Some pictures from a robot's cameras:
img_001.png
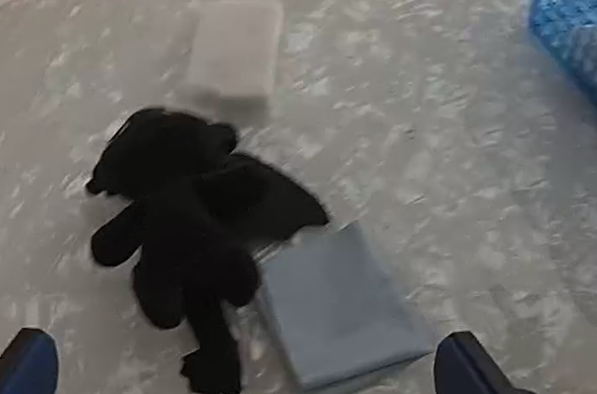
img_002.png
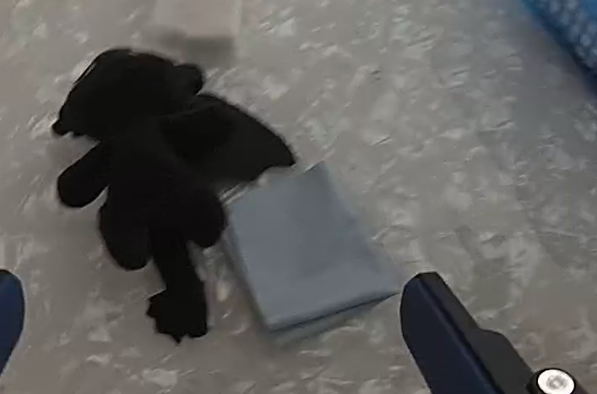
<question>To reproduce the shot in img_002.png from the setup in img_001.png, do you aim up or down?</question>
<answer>down</answer>
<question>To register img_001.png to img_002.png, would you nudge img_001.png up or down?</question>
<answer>up</answer>
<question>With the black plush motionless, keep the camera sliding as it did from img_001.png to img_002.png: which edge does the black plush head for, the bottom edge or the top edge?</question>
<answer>the top edge</answer>
